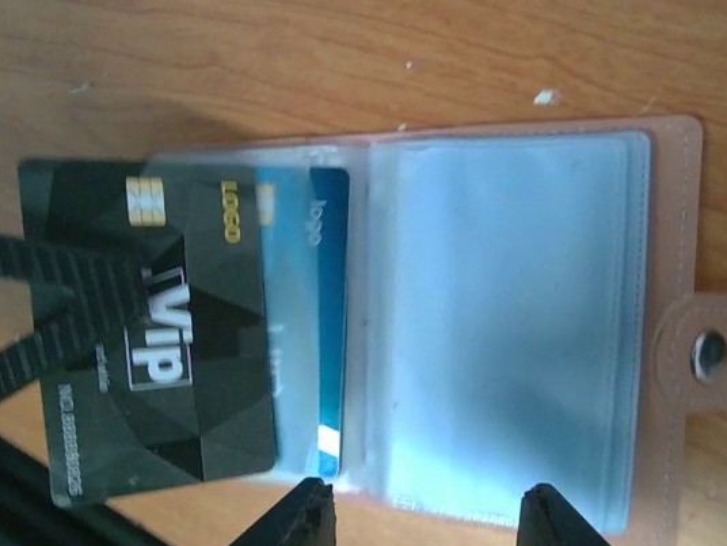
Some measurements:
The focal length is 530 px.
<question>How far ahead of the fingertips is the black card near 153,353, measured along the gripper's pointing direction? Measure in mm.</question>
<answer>The black card near 153,353: 46 millimeters.</answer>
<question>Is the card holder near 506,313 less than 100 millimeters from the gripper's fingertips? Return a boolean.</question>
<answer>true</answer>
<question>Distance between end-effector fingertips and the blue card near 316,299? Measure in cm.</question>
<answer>Estimated at 7.0 centimeters.</answer>
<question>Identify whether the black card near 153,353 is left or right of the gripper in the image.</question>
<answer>Left, no doubt.</answer>
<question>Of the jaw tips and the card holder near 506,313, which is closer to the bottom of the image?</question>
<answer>The jaw tips are closer to the bottom edge than the card holder near 506,313.</answer>
